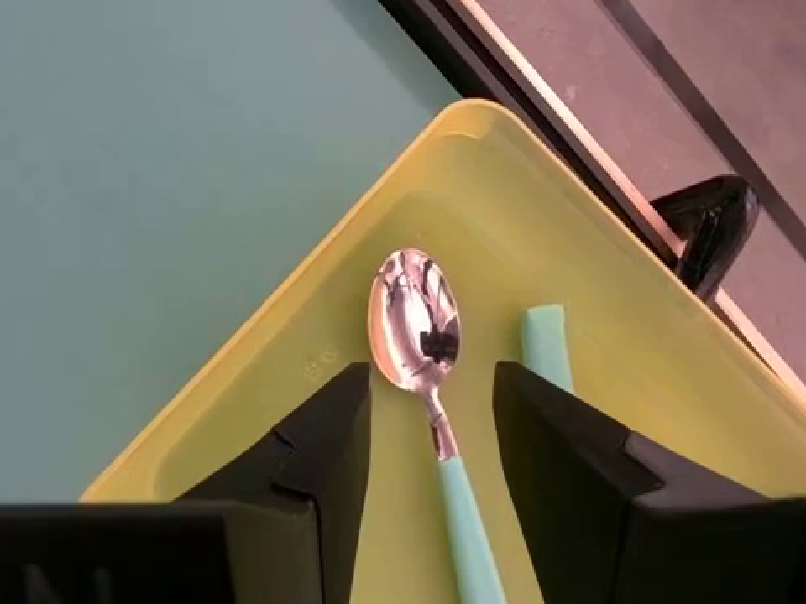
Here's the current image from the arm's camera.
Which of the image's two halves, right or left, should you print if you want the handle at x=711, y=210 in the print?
right

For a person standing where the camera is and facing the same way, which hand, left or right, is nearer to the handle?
right

